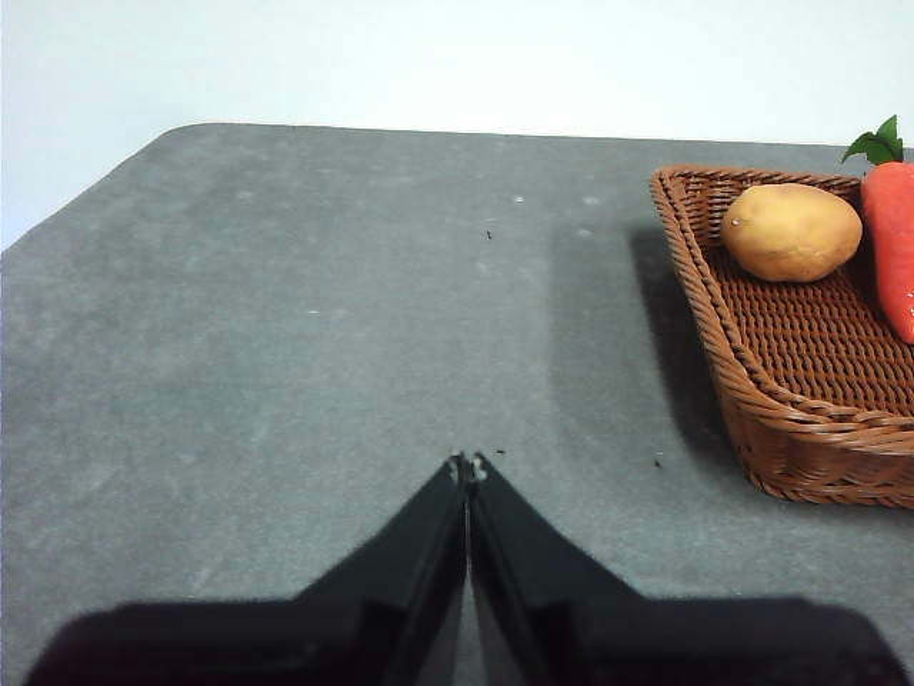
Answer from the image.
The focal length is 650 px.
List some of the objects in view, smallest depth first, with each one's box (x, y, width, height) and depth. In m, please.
- brown wicker basket: [651, 166, 263, 341]; 0.331 m
- yellow potato: [721, 183, 142, 100]; 0.394 m

